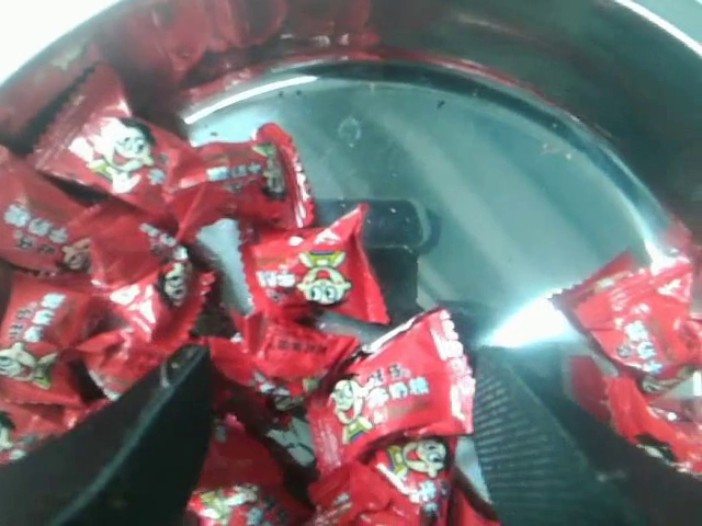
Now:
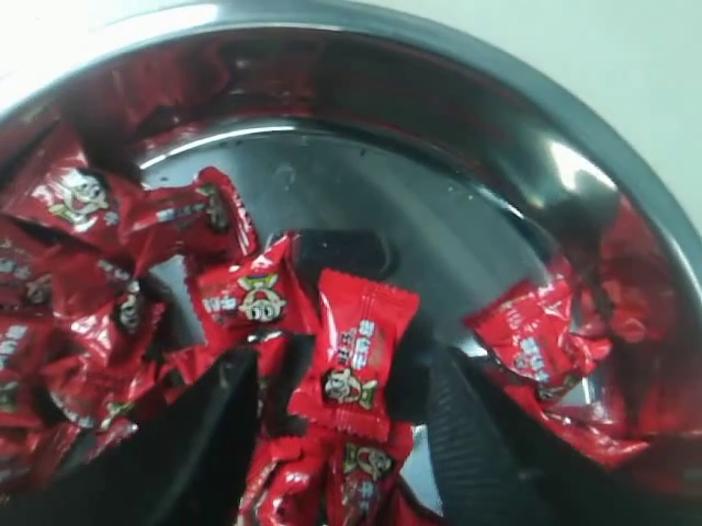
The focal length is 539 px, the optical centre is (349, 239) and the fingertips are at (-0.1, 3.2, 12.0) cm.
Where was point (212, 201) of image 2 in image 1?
[270, 162]
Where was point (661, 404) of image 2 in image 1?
out of view
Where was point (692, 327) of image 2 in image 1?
out of view
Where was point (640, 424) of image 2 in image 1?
out of view
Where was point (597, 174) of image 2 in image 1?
out of view
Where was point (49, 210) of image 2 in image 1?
[89, 167]
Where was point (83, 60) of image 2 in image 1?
out of view
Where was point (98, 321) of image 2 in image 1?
[141, 291]
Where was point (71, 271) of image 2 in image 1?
[112, 235]
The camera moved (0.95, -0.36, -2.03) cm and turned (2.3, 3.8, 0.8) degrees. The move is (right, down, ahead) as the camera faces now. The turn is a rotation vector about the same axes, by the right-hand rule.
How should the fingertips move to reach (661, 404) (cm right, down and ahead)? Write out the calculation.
In image 1: out of view, so can't triangulate
Estimated depth ≈ 14.6 cm
Right of the camera = (x - centre x) · depth / focal length = (661 - 349) · 14.6 / 539 = 8.5 cm
Down from the camera = (y - centre y) · depth / focal length = (404 - 239) · 14.6 / 539 = 4.5 cm
Offset = (right, down, depth) - fingertips = (8.5, 4.5, 14.6) - (-0.1, 3.2, 12.0) = (8.6, 1.3, 2.6) cm
Would closing now pinch that exact spot? no
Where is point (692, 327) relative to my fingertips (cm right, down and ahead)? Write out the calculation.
In image 1: out of view, so can't triangulate
Estimated depth ≈ 13.4 cm
Right of the camera = (x - centre x) · depth / focal length = (692 - 349) · 13.4 / 539 = 8.5 cm
Down from the camera = (y - centre y) · depth / focal length = (327 - 239) · 13.4 / 539 = 2.2 cm
Offset = (right, down, depth) - fingertips = (8.5, 2.2, 13.4) - (-0.1, 3.2, 12.0) = (8.6, -1.0, 1.4) cm
Would closing now pinch that exact spot? no
